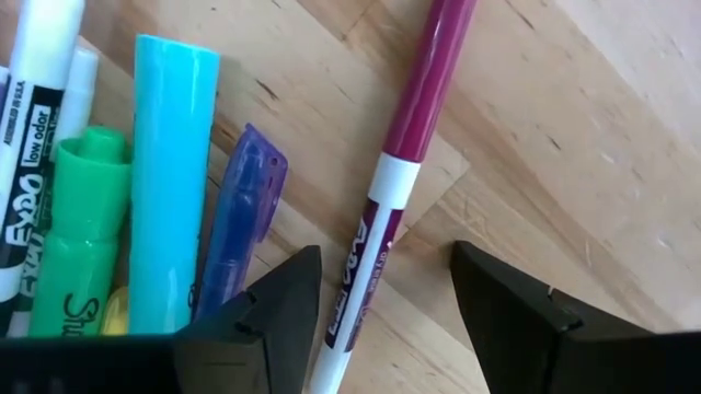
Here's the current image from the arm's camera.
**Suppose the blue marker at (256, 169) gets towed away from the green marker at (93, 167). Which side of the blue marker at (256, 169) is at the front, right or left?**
right

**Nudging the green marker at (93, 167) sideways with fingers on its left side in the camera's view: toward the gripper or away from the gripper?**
toward the gripper

